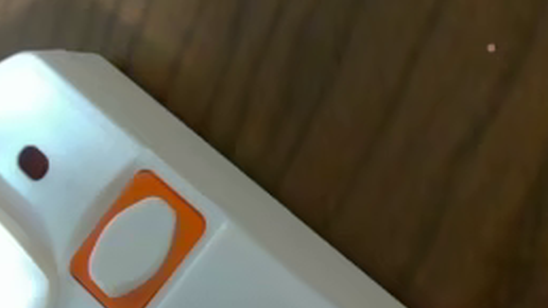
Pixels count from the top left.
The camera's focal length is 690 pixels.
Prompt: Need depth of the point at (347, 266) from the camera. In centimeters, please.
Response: 11.5 cm

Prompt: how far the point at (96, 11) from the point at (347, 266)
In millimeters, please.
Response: 71 mm

